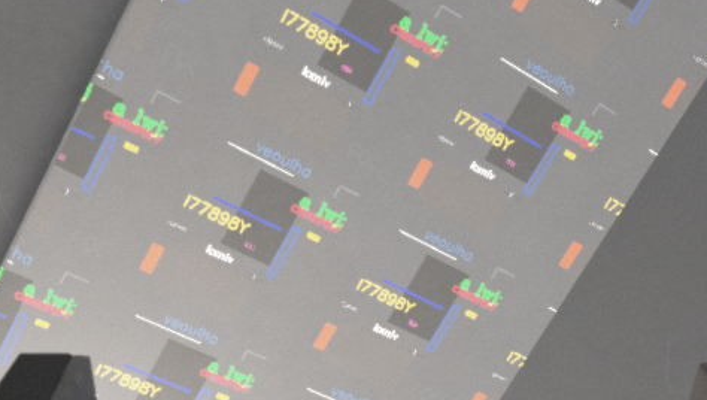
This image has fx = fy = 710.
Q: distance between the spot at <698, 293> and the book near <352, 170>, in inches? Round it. 5 in
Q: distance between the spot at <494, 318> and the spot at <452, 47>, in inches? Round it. 3 in
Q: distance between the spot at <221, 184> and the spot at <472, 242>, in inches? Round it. 3 in
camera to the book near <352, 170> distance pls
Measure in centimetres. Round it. 19 cm
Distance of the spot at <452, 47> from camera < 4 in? no
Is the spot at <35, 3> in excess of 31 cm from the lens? no
